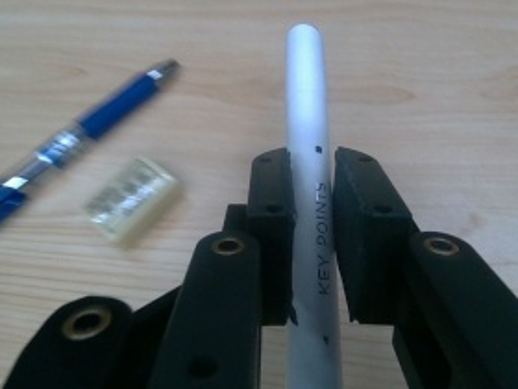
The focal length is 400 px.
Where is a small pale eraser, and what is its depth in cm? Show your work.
Pixel: (132, 200)
Edges: (101, 231), (164, 168)
Size in the image = sqrt((164 - 101)^2 + (231 - 168)^2) = 89 px
Actual size ≈ 3.2 cm
Distance from the camera = focal length * actual size / size in the image = 400 * 3.2 / 89 = 14.4 cm
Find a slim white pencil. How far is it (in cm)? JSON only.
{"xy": [313, 325], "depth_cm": 8.5}
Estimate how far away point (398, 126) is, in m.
0.171
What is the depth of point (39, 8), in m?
0.241
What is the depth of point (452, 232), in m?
0.145
